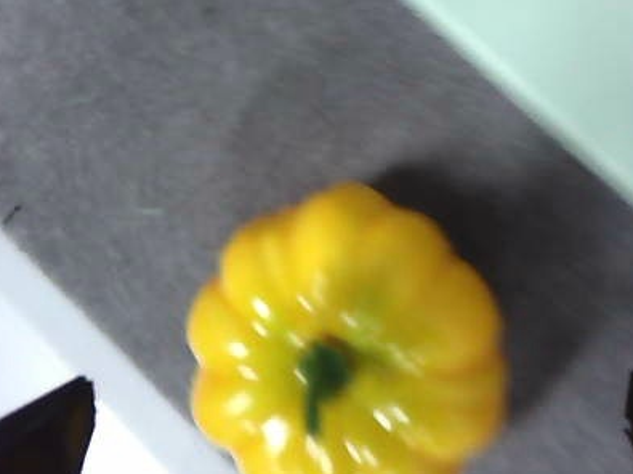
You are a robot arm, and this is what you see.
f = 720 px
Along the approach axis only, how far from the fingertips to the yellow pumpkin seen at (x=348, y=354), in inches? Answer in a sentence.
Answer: Looking down the gripper's axis, the fingertips are behind the yellow pumpkin seen at (x=348, y=354) by 1.7 in.
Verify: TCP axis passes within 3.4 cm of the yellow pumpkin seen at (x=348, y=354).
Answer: Yes
